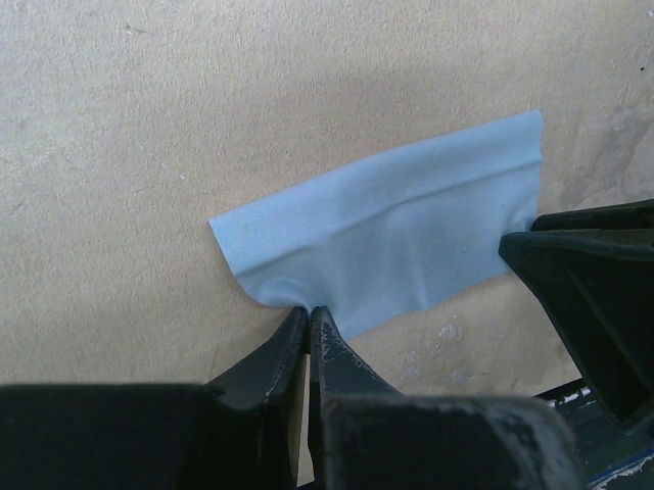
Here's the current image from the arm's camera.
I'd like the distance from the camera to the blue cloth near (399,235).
15.9 centimeters
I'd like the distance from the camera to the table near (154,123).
12.4 centimeters
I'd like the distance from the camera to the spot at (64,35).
11.2 centimeters
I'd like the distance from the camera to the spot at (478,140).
15.9 centimeters
